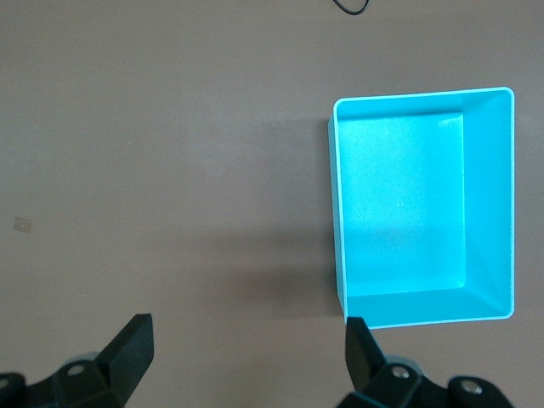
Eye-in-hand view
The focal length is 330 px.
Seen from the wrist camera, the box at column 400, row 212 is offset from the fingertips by 225 millimeters right.
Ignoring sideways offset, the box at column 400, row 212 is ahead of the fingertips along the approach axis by 382 millimeters.
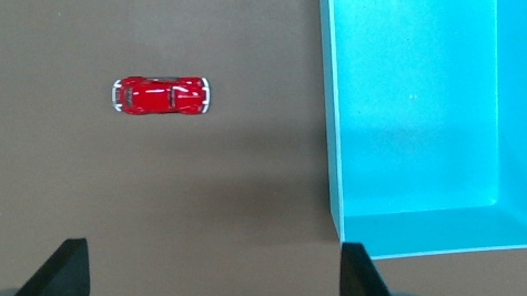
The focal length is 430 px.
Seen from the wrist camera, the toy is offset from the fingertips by 87 millimeters left.
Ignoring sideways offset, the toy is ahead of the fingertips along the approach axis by 358 millimeters.
